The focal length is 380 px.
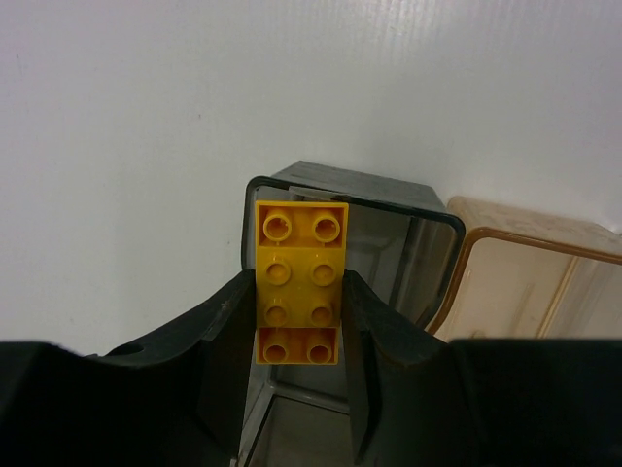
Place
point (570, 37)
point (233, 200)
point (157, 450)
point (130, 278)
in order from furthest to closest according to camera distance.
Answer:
1. point (130, 278)
2. point (233, 200)
3. point (570, 37)
4. point (157, 450)

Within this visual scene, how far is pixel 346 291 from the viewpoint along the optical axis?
4.86 inches

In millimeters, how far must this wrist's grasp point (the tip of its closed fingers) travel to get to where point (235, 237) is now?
84

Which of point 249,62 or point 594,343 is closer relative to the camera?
point 594,343

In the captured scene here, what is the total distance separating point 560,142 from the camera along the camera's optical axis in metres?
0.174

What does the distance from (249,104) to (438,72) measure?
0.093 meters

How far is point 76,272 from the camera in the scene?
0.253 m

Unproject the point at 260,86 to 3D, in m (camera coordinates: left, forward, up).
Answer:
(0.027, 0.190, 0.076)

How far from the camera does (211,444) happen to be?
8.3 cm

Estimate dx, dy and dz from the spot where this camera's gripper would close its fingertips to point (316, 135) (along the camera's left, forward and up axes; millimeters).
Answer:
(-7, 44, 69)

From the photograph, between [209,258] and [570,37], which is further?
[209,258]

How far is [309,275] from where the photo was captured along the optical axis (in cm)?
13.3

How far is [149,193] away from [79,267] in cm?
8.1

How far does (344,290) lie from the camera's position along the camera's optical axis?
0.126m

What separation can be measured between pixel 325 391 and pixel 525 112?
7.67 inches

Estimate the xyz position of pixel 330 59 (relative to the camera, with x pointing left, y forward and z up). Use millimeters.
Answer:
(-8, 180, 85)

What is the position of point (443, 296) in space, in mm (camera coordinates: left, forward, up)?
(-51, 148, -23)

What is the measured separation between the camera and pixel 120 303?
0.836ft

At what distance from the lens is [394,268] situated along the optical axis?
0.685 ft

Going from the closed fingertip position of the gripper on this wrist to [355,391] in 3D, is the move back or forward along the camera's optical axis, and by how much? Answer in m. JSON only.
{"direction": "back", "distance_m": 0.053}

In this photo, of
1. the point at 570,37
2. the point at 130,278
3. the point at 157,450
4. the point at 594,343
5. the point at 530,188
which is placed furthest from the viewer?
the point at 130,278

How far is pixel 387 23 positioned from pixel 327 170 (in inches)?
2.80

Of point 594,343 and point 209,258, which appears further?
point 209,258

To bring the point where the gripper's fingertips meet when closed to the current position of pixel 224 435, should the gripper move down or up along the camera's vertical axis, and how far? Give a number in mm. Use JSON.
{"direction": "down", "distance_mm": 33}

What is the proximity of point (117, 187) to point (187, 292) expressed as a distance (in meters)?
0.076

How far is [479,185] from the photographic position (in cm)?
18.7

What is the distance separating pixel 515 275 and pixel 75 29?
0.265 meters
